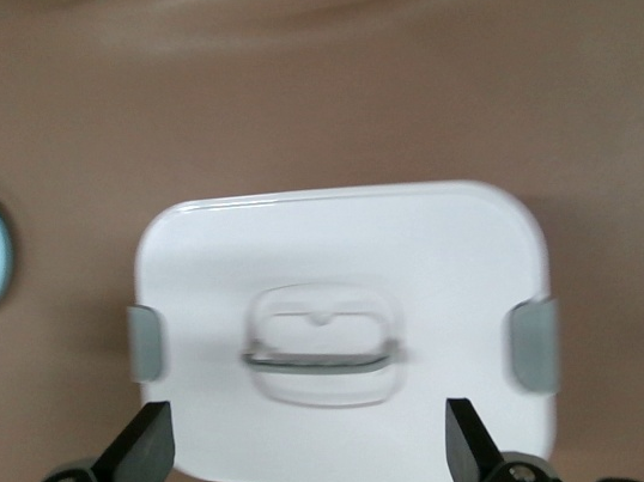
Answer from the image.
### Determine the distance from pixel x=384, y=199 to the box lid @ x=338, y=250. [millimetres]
53 mm.

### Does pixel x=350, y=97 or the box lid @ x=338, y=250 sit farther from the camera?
Pixel x=350, y=97.

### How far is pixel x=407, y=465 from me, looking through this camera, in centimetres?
34.7 cm.

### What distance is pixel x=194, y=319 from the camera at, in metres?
0.387 m.

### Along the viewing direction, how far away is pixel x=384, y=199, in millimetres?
340 mm.

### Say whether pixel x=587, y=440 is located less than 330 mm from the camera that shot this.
No.

